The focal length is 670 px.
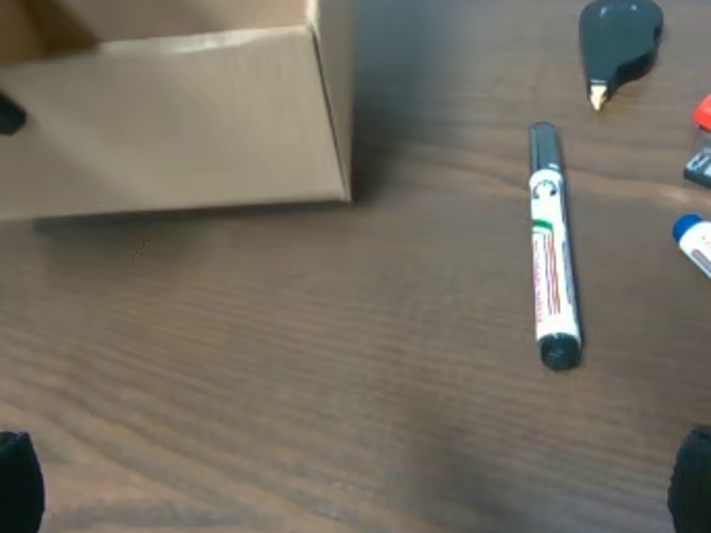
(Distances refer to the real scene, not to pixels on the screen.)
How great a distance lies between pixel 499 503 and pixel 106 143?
20.8 centimetres

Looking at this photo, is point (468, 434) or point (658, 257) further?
point (658, 257)

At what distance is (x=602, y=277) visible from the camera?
0.924 ft

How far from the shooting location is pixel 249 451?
0.255 metres

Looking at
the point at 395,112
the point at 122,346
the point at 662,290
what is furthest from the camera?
the point at 395,112

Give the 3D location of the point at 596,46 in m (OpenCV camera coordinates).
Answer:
(0.134, -0.123, 0.368)

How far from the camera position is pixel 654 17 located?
375 millimetres

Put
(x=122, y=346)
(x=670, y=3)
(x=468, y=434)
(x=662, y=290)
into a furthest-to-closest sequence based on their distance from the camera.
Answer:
1. (x=670, y=3)
2. (x=122, y=346)
3. (x=662, y=290)
4. (x=468, y=434)

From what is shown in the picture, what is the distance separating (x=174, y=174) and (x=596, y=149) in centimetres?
20.5

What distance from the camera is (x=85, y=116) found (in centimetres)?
26.6

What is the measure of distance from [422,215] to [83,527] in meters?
0.193

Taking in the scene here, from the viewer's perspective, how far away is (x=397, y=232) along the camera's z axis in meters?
0.320

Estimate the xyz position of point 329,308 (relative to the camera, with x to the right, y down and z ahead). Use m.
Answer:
(-0.011, 0.018, 0.295)

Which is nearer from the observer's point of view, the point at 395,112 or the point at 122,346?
the point at 122,346

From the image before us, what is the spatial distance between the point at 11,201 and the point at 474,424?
0.230 meters

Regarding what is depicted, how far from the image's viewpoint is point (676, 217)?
29.6 cm

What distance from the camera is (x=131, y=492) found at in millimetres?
252

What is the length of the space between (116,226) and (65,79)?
11.9 centimetres

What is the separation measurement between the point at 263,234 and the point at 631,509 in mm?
201

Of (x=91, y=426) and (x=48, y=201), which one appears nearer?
(x=91, y=426)

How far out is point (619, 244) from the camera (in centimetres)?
29.1

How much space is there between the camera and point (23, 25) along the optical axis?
377mm

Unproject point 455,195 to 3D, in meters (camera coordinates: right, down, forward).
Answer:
(0.049, -0.035, 0.329)
